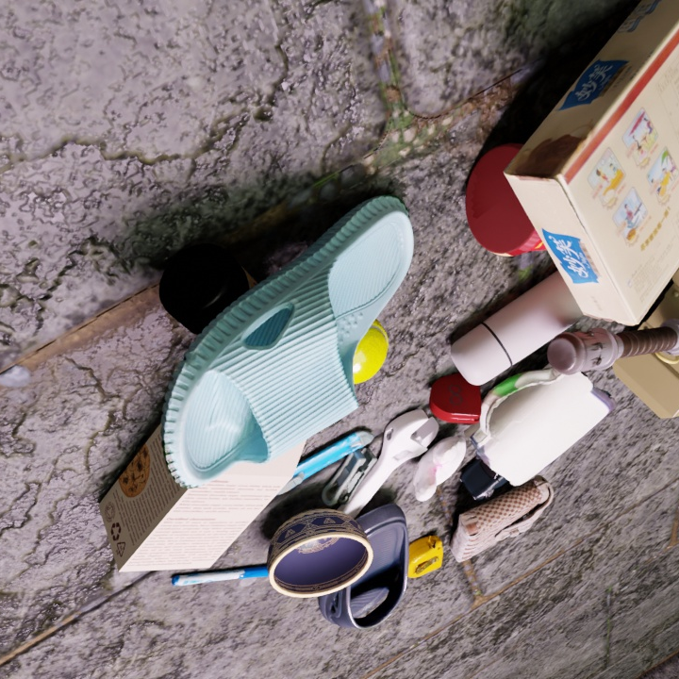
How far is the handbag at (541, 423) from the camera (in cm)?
93.9
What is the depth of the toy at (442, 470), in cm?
96.2
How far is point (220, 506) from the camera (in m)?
0.697
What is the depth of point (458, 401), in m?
0.876
